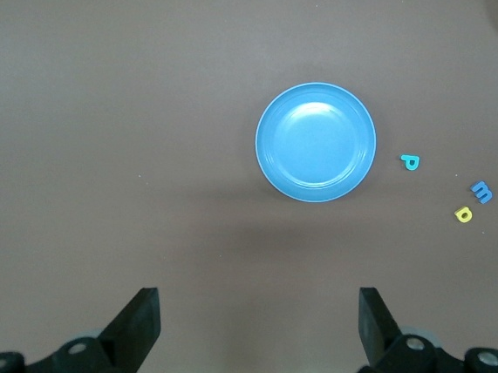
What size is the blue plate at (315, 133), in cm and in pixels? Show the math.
Physical size ≈ 19.5 cm
Edges: (255, 142), (375, 142)
Size in the image = 375 - 255 = 120 px
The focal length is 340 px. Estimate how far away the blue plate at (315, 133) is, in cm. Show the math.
Depth = focal length × physical size / size in the image = 340 × 19.5 / 120 = 55.2 cm
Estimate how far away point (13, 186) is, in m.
0.599
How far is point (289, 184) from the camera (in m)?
0.573
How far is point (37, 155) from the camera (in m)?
0.589
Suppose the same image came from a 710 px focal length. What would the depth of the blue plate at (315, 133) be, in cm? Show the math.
Depth = focal length × physical size / size in the image = 710 × 19.5 / 120 = 115.4 cm
